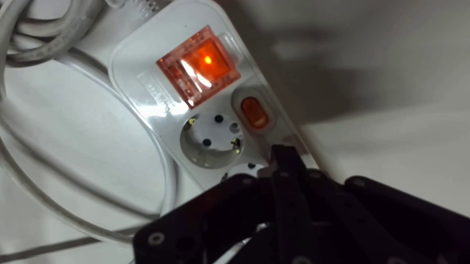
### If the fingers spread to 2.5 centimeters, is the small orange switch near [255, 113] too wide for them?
Nope.

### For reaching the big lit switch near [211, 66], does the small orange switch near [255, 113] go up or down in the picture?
Up.

